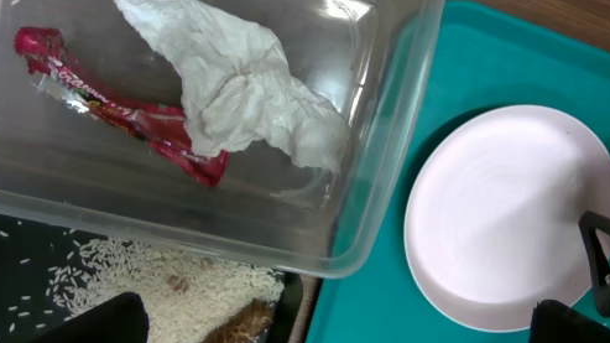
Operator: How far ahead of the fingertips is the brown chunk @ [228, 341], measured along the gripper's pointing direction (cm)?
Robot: 14.5 cm
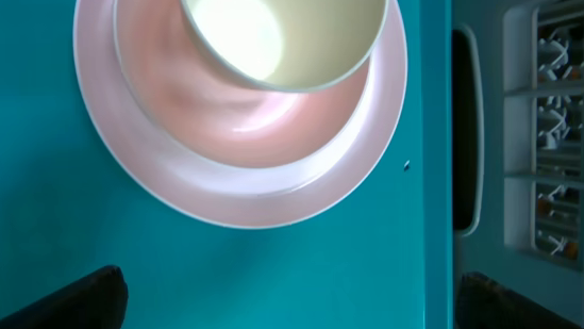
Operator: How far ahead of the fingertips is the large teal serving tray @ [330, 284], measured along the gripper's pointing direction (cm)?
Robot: 11.2 cm
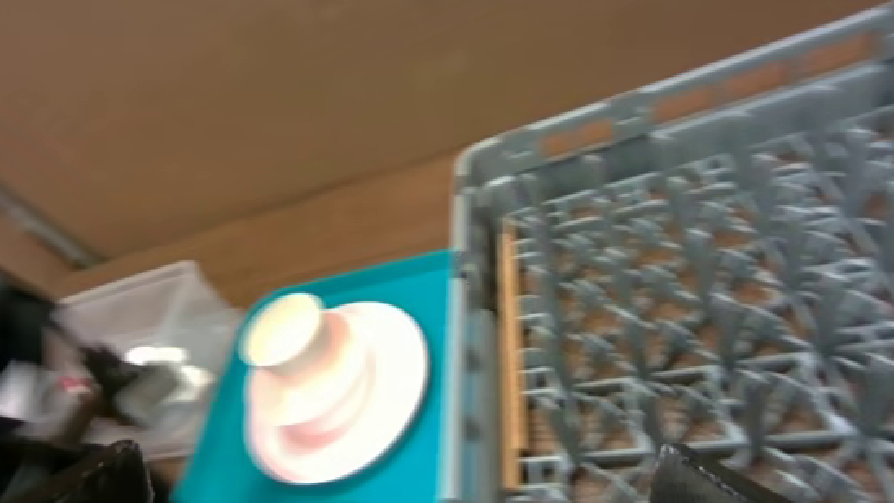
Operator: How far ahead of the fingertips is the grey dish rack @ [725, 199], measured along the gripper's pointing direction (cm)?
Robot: 35.0 cm
